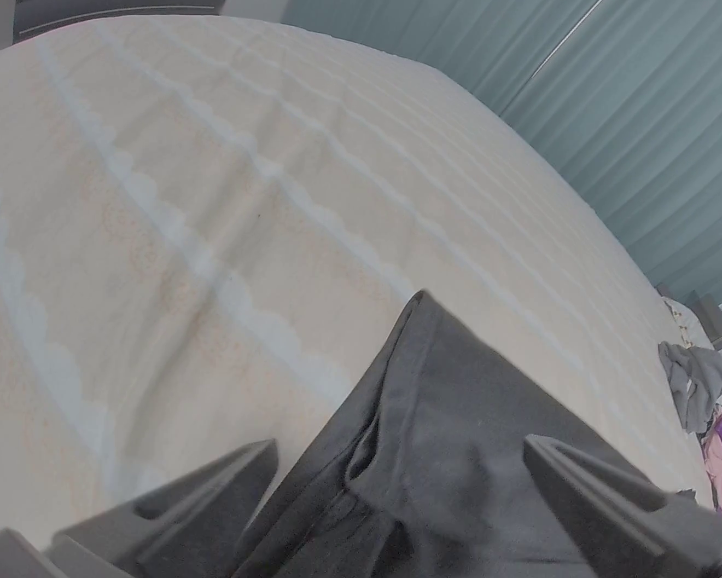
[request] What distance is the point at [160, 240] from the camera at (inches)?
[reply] Around 4.7 inches
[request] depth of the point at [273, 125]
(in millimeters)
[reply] Around 210 millimeters
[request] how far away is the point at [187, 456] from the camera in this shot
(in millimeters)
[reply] Around 81 millimeters
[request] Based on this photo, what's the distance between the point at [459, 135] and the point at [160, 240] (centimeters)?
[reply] Around 46.6 centimeters
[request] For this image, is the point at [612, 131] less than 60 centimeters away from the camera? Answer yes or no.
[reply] No
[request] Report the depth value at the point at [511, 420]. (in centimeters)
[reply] Around 13.6 centimeters
